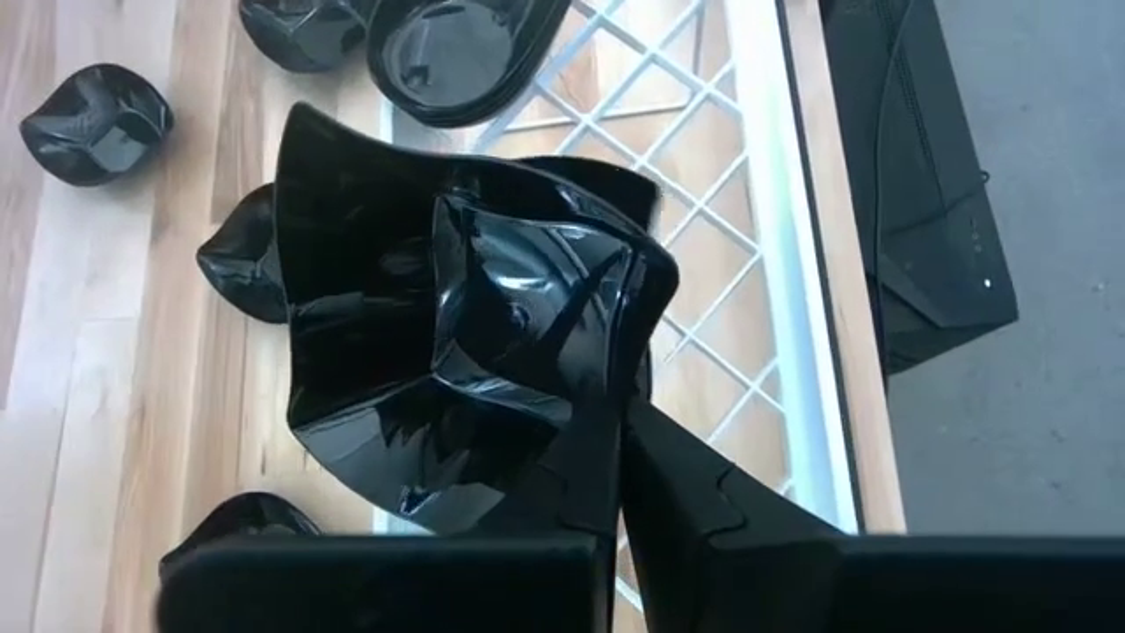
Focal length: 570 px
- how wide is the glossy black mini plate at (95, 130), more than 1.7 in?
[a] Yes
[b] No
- [a]
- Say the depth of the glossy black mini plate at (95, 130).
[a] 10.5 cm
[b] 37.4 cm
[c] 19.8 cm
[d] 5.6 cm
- [b]
